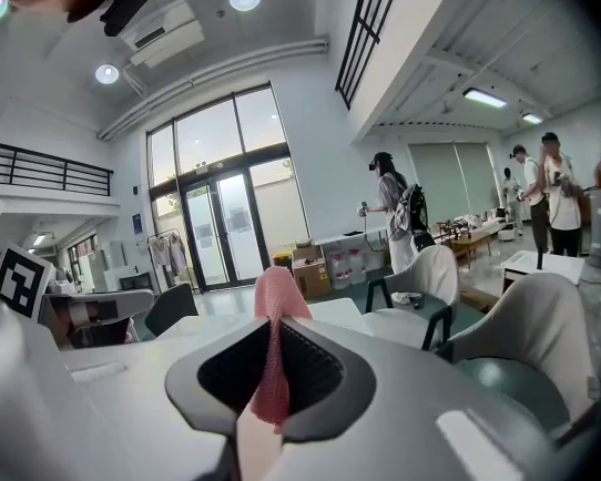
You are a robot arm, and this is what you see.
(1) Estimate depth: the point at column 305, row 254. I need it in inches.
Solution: 100.8
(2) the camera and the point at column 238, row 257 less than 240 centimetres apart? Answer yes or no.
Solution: No.
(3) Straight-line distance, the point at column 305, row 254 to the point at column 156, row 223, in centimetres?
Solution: 337.8
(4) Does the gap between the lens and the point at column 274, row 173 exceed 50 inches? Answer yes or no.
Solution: Yes.
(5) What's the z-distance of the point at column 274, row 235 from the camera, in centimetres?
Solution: 312.1
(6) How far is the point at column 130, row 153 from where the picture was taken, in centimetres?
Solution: 255.9
